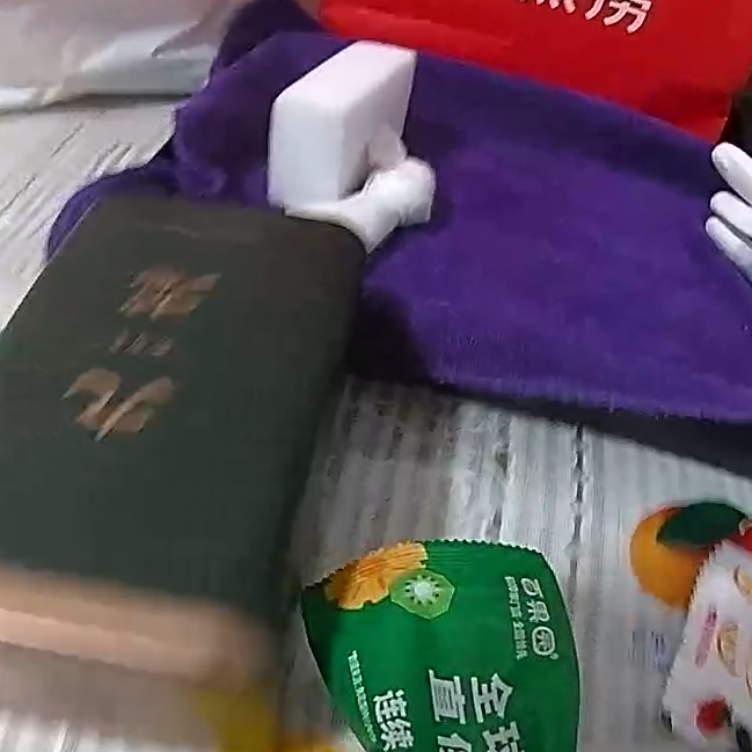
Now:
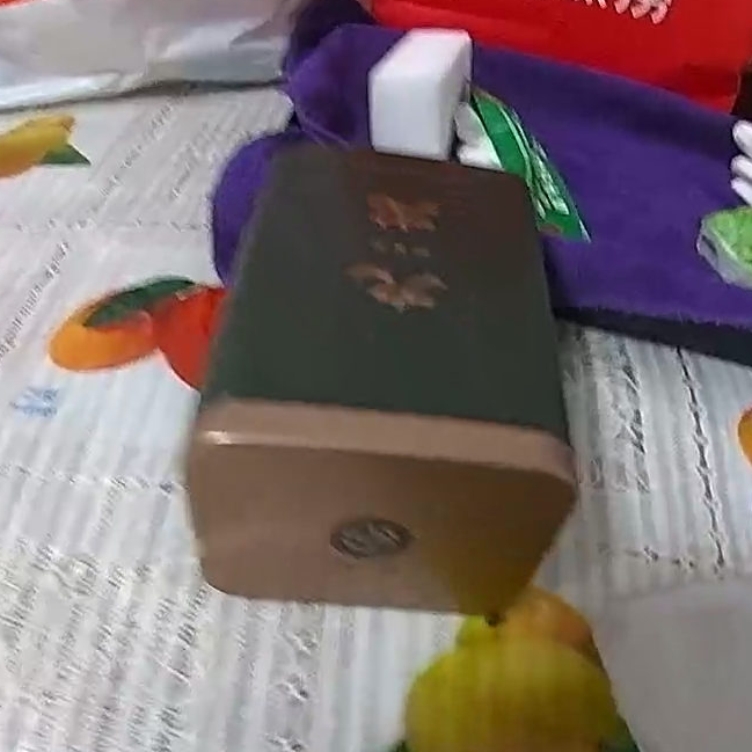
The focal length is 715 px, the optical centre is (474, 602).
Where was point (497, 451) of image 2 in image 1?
[154, 638]
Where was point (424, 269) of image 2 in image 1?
[160, 374]
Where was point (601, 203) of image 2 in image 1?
[541, 248]
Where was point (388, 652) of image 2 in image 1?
out of view
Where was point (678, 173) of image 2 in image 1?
[647, 210]
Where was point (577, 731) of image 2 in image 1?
out of view
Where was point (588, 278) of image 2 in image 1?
[447, 349]
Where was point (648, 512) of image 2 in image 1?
hidden
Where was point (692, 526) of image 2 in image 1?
hidden
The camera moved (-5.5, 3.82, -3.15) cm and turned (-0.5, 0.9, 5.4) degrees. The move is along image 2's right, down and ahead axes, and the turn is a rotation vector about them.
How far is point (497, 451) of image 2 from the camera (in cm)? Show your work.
Match in image 1: (154, 638)
Lens distortion: too large to triangulate
Depth by eye ≈ 13.4 cm
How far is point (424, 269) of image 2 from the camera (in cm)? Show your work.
Match in image 1: (160, 374)
Lens distortion: too large to triangulate
Depth by eye ≈ 15.3 cm
